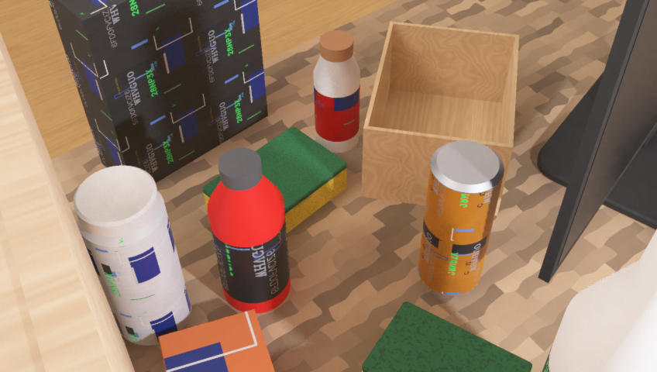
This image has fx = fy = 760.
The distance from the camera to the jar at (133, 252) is 51.2 cm.
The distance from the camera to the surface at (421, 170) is 66.6 cm.
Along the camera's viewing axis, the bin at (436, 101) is 79.2 cm out.
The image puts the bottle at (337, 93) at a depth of 69.0 cm.
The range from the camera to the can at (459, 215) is 55.2 cm.
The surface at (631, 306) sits 35.1 cm from the camera.
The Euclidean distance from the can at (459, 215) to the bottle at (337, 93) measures 19.4 cm.
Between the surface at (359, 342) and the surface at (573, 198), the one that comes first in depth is the surface at (573, 198).
